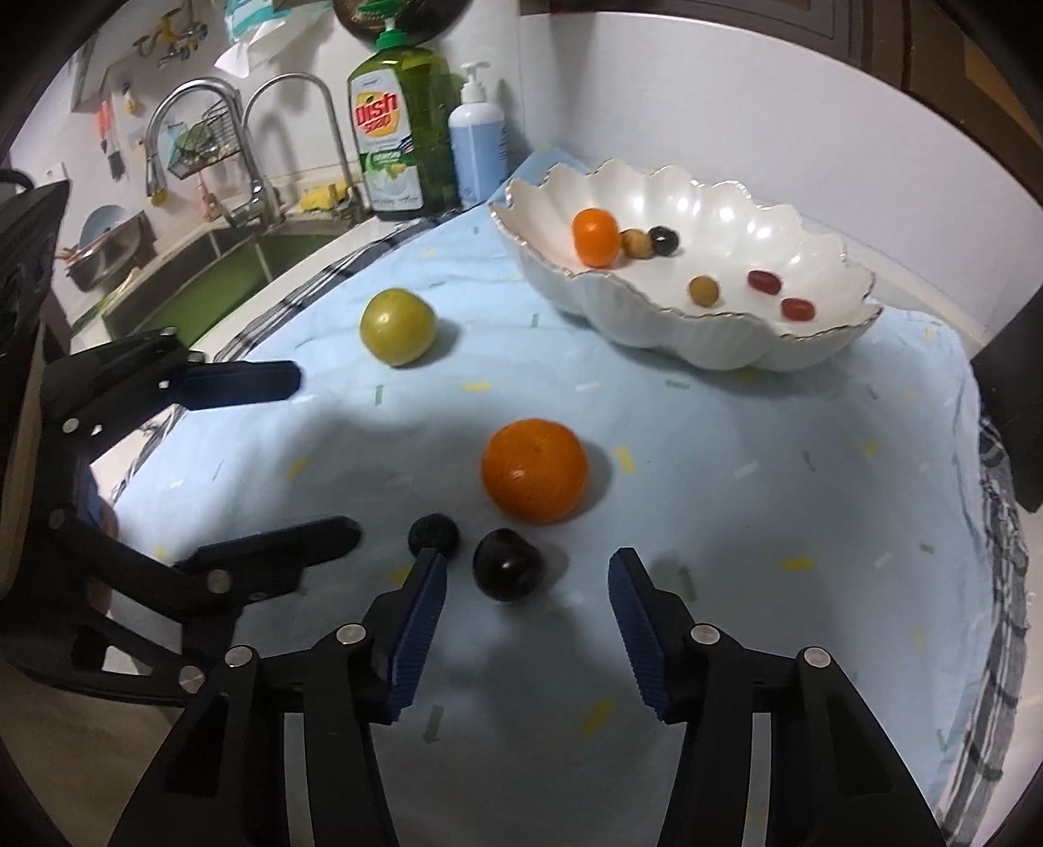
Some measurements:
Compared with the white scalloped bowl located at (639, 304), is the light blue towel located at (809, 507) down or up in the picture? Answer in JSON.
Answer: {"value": "down"}
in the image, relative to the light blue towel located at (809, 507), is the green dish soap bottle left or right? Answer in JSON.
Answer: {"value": "left"}
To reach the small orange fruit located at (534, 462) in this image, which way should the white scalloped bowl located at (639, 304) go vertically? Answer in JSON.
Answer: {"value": "down"}
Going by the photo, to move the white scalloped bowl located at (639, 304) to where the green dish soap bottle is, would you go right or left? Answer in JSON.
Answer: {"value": "left"}
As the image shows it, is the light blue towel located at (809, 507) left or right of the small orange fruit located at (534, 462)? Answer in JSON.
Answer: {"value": "right"}
